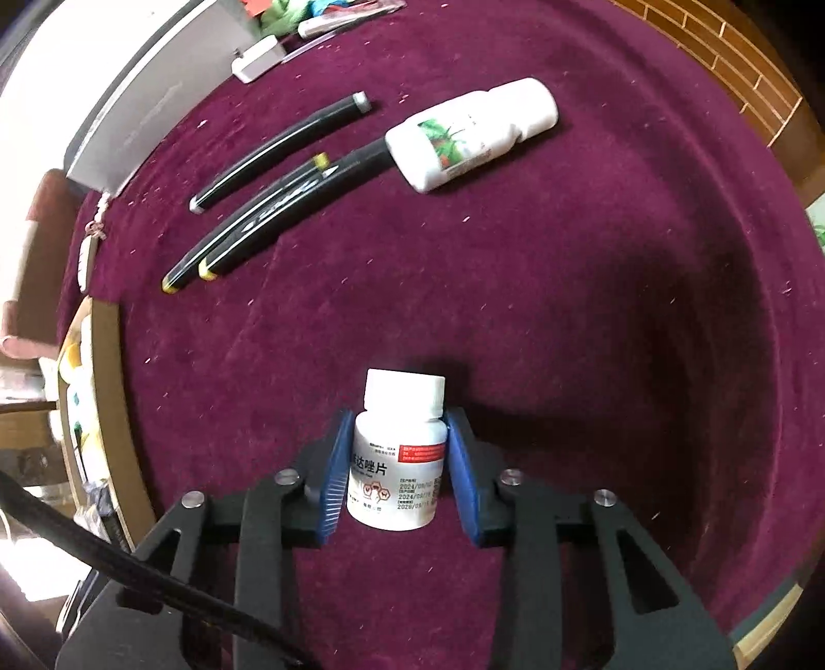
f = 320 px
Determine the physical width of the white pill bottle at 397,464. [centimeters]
3.1 centimeters
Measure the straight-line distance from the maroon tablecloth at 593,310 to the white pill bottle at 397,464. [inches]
3.8 inches
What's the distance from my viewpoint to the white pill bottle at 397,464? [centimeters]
9.7 centimeters
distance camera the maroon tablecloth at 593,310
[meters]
0.112 meters
